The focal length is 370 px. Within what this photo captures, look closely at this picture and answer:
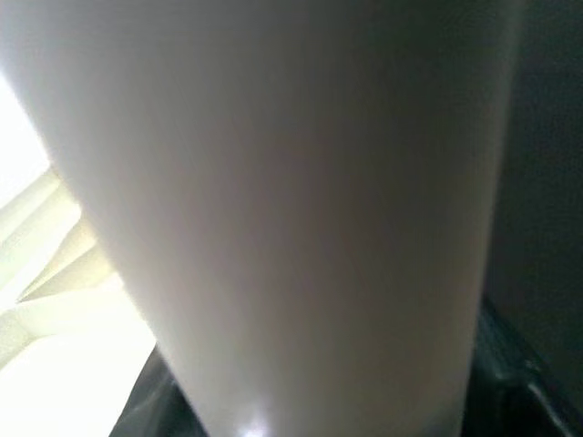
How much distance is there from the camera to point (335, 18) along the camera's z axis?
3.1 cm

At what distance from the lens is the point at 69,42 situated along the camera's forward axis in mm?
29

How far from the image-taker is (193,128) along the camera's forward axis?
1.26 inches

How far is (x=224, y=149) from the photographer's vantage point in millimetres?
35

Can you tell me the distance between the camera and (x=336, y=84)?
0.034m

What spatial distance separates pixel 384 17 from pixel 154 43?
18mm

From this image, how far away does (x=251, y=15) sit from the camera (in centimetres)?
3.0

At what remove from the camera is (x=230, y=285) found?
4.5cm

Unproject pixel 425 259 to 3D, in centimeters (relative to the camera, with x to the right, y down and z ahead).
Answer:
(1.9, 0.6, 5.1)

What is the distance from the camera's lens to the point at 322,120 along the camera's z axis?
3.7 cm

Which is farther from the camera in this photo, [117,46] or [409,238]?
[409,238]

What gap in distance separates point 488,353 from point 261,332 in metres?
0.041

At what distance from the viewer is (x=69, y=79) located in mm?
31

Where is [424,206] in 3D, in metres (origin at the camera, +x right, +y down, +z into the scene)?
(0.017, -0.001, 0.047)

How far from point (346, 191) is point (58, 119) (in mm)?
30

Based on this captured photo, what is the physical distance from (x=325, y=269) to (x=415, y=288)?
0.052ft

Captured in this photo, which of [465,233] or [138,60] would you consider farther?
[465,233]

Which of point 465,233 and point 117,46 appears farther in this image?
point 465,233

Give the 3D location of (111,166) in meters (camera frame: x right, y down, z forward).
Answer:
(-0.017, -0.004, 0.034)
